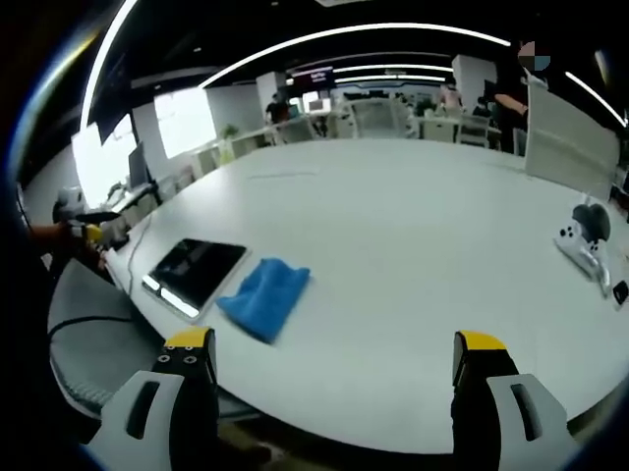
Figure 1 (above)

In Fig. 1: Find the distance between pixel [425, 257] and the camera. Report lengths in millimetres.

267 mm

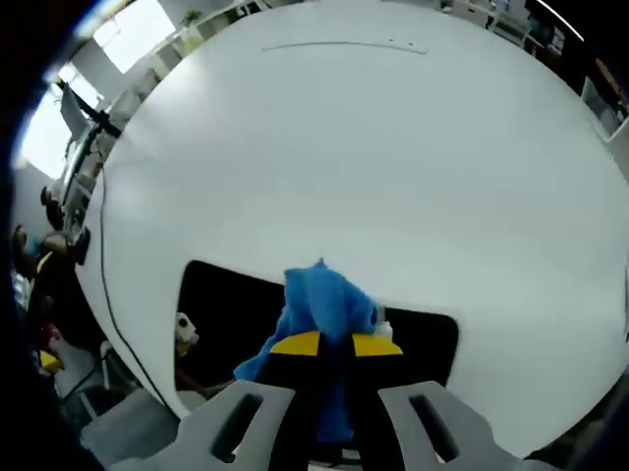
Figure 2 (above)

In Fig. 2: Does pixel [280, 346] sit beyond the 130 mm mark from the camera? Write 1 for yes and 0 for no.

0

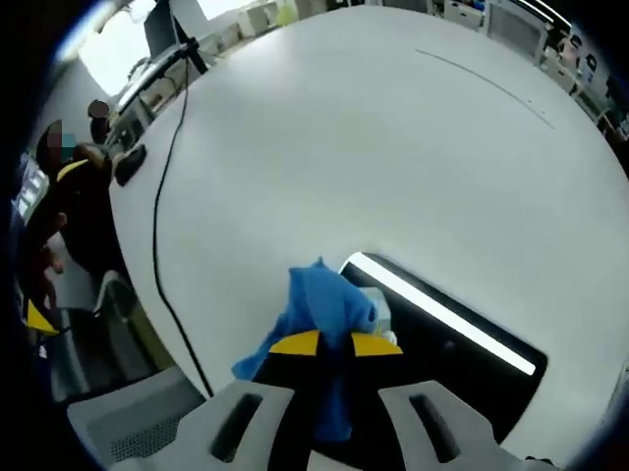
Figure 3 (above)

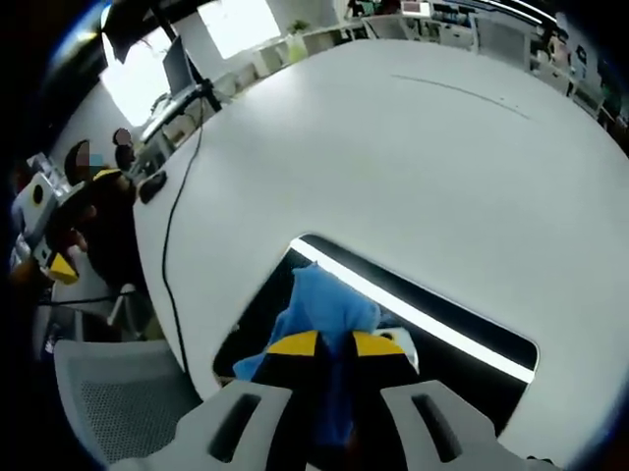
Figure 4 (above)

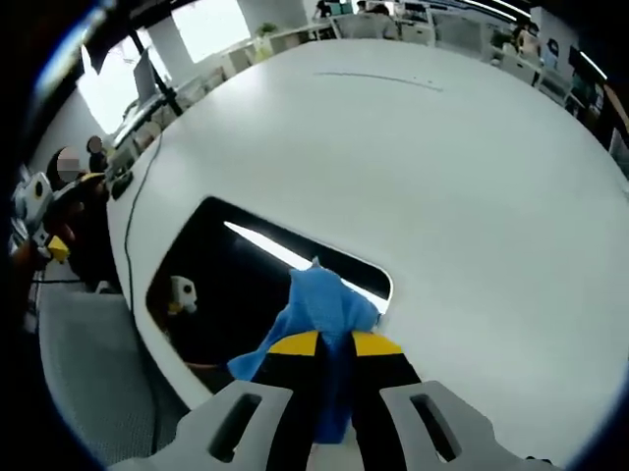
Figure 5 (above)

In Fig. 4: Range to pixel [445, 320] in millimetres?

114 mm

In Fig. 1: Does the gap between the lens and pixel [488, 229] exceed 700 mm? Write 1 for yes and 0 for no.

0

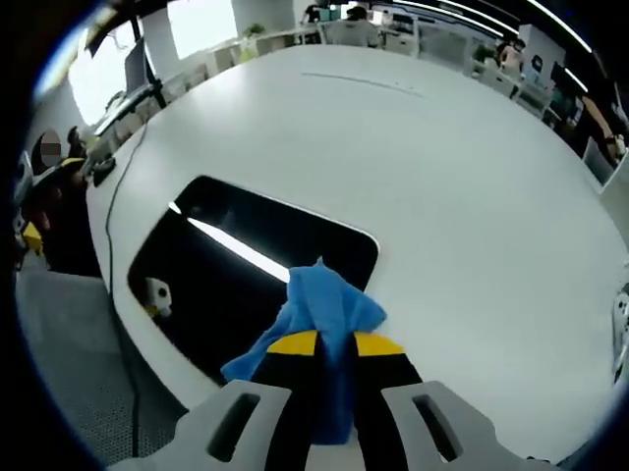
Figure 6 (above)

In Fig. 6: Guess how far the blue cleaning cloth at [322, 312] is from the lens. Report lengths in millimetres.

107 mm

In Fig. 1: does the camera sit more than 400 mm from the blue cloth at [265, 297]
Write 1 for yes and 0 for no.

0

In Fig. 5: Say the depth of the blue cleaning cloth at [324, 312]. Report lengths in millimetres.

105 mm

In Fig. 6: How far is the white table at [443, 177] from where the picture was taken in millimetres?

198 mm

